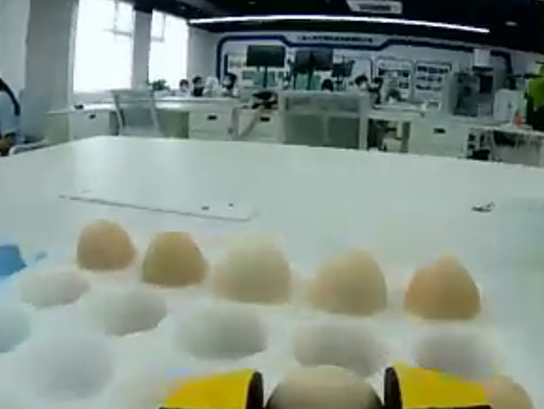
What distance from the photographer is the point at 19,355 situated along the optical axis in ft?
0.485

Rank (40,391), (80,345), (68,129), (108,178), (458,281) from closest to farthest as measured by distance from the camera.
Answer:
(40,391) → (80,345) → (458,281) → (108,178) → (68,129)

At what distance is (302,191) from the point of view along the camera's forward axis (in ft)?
1.842

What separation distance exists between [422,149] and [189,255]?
8.124 ft

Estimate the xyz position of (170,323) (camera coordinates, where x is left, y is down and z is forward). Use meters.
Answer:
(0.052, 0.059, 0.188)

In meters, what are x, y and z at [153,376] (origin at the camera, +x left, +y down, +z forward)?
(0.051, 0.071, 0.150)

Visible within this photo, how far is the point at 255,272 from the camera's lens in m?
0.215

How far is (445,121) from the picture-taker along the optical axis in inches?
93.78

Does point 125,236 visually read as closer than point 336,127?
Yes

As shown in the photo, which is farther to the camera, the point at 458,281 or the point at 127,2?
the point at 127,2

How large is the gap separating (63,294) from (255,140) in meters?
2.586

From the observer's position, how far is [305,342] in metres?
0.175

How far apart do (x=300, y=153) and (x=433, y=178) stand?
0.325 meters

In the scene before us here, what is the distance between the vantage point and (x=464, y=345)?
16.1cm

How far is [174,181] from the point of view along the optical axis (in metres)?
0.609

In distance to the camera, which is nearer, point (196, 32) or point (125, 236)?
point (125, 236)

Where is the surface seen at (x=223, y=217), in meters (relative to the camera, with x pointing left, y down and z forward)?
(0.056, 0.015, 0.448)

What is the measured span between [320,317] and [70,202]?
1.407 ft

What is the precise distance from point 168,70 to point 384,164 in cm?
521.0

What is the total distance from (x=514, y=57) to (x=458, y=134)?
10.146ft

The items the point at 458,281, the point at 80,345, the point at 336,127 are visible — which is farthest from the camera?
the point at 336,127

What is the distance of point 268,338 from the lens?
0.584ft

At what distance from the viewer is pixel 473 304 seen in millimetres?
187
